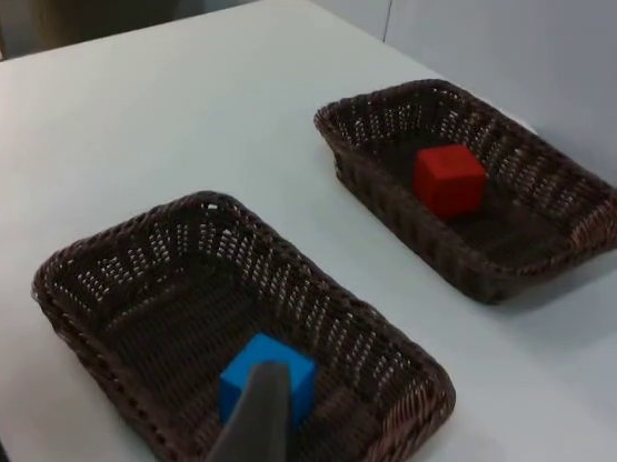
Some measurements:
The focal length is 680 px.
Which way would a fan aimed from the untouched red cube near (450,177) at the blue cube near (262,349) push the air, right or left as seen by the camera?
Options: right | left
left
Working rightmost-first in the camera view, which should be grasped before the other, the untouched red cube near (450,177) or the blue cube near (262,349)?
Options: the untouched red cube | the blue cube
the untouched red cube
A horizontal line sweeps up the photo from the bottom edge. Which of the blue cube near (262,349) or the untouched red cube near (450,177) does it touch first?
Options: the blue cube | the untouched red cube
the blue cube
